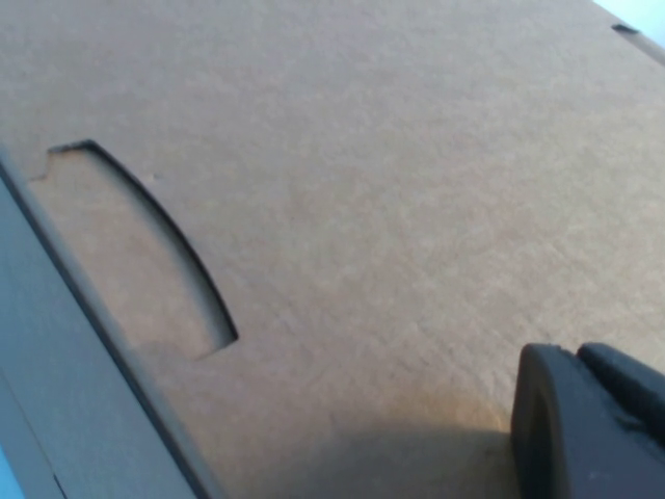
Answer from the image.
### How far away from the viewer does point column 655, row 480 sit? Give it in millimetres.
73 mm

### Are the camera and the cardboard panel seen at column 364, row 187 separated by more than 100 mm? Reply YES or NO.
YES

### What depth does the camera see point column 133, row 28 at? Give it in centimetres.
18.2 cm

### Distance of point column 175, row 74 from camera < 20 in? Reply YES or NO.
YES

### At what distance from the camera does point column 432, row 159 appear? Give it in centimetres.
17.1 cm

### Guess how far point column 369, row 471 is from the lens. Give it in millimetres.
110 mm

